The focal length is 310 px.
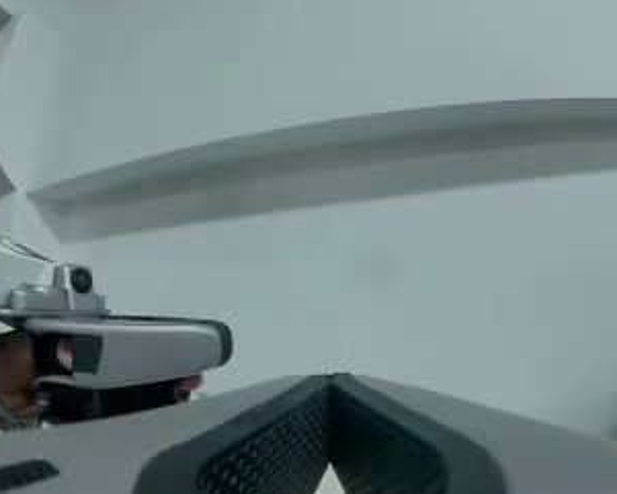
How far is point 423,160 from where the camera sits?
738 mm

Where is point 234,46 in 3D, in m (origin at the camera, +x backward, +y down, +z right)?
(-0.711, -0.521, -0.202)

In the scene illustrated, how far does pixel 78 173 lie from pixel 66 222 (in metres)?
0.292

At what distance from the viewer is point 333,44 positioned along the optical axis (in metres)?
0.656

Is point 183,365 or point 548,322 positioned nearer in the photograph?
point 183,365

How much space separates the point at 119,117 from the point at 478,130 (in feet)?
3.242

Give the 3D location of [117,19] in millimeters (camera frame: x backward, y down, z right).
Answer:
(-834, -770, -682)

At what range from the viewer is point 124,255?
2.931 feet

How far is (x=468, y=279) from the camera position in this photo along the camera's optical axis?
696 millimetres

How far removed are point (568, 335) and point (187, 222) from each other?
3.530 ft

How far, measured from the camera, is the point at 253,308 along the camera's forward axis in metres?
0.798

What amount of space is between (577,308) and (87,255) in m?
1.461

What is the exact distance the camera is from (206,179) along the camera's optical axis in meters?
0.853

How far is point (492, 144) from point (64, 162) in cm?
123.5

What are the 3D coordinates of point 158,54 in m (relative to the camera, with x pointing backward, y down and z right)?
(-0.765, -0.549, -0.445)

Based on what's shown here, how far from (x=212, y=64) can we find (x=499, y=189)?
813mm

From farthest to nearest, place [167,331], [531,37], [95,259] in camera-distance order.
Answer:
1. [95,259]
2. [531,37]
3. [167,331]

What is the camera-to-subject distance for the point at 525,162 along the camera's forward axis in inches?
26.84

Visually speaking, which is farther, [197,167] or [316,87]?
[197,167]

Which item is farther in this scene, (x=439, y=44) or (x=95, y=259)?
(x=95, y=259)

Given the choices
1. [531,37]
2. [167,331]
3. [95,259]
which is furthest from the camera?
[95,259]

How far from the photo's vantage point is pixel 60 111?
83.6cm

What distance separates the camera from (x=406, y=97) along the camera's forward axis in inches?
23.91
